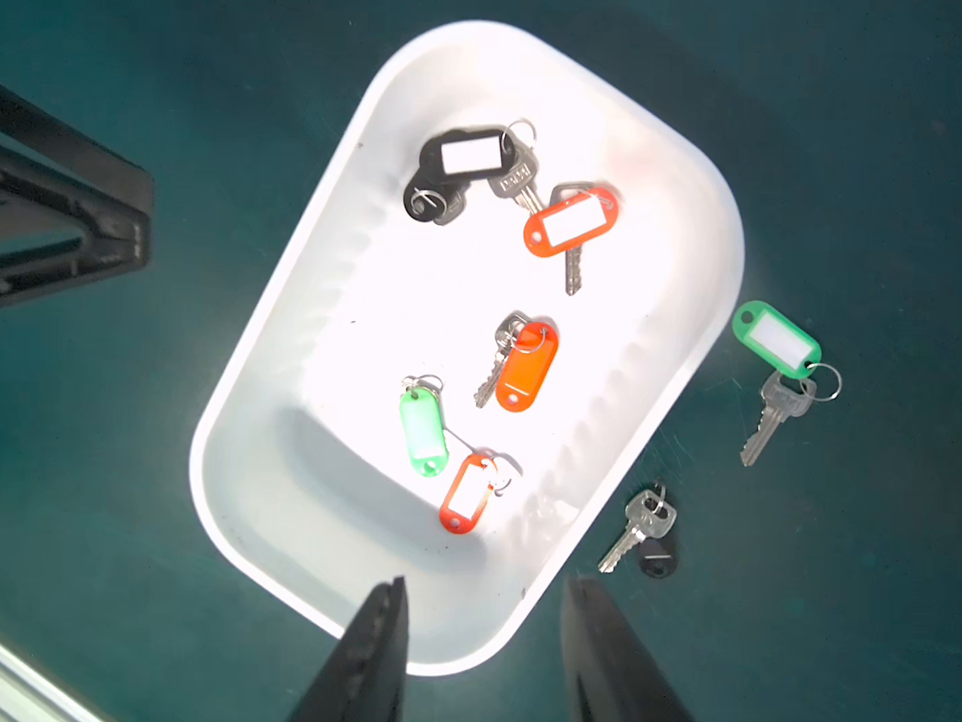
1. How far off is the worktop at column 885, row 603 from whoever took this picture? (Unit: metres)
0.252 m.
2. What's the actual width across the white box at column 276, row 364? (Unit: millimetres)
164 mm.
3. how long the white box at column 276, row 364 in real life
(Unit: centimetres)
24.7 cm.
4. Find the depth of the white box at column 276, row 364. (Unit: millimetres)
226 mm.
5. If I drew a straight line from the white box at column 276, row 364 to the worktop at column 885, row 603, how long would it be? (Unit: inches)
13.7 in.
